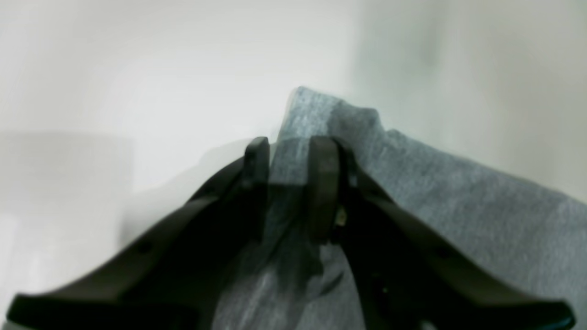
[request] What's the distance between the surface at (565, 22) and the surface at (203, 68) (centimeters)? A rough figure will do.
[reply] 24 cm
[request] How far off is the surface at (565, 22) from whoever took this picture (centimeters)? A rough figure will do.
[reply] 16 cm
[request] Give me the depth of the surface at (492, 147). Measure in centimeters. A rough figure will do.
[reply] 15 cm
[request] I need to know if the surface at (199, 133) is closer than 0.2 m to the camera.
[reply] yes
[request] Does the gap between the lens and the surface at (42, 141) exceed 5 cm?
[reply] yes
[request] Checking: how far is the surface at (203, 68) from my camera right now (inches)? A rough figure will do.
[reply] 4 in
